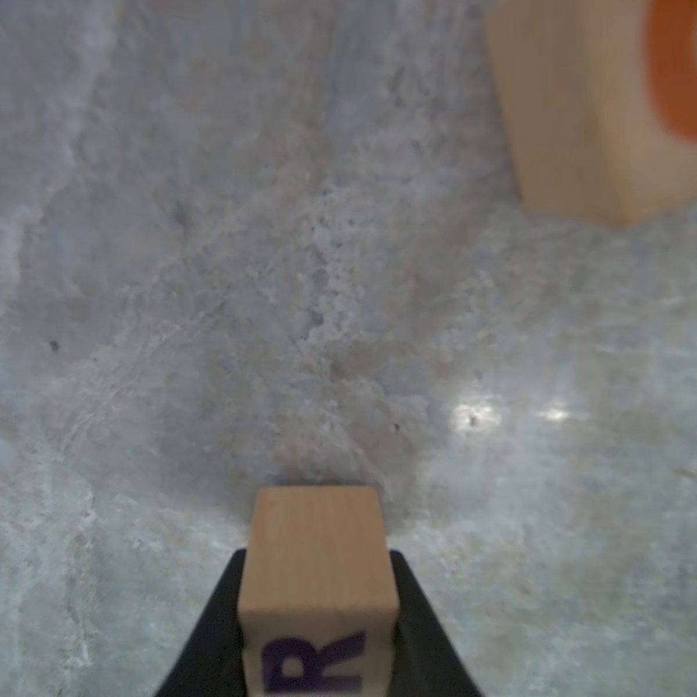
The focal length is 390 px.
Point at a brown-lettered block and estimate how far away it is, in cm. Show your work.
Pixel: (320, 599)
Opposite edges: (240, 590), (397, 591)
Apparent size = sqrt((397 - 240)^2 + (591 - 590)^2) = 157 px
Actual size: about 2.9 cm
Depth = focal length * actual size / apparent size = 390 * 2.9 / 157 = 7.2 cm
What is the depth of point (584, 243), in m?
0.075
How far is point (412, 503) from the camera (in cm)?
10.1
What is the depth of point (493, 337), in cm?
8.3
